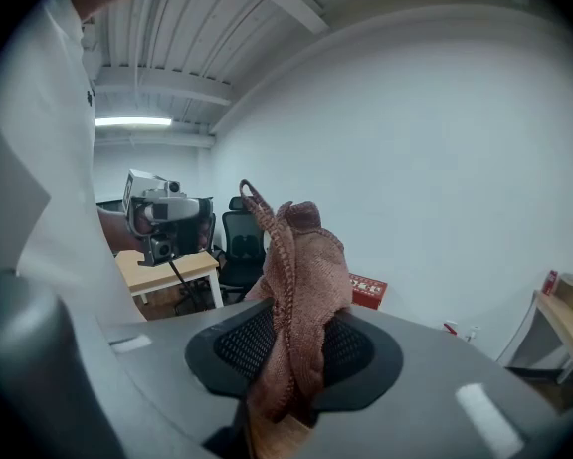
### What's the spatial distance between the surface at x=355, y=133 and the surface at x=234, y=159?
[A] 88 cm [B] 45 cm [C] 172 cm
[C] 172 cm

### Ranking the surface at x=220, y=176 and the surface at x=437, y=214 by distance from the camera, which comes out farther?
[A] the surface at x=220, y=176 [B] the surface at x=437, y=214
[A] the surface at x=220, y=176

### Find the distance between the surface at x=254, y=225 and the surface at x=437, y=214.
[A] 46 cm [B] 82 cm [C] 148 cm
[C] 148 cm

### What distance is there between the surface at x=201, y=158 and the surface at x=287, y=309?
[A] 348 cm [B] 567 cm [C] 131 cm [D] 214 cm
[A] 348 cm

